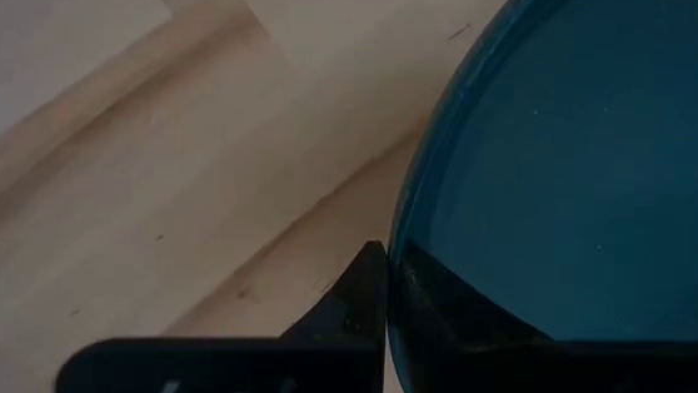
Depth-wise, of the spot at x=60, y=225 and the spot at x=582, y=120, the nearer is the spot at x=582, y=120.
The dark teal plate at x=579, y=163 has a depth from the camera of 12.9 centimetres.
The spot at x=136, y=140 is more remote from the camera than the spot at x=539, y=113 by 3.1 centimetres.
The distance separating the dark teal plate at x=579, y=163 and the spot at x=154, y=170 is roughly 14.8 centimetres.
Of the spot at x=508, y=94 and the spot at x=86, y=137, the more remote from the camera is the spot at x=86, y=137.
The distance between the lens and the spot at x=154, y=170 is 15.0 centimetres.
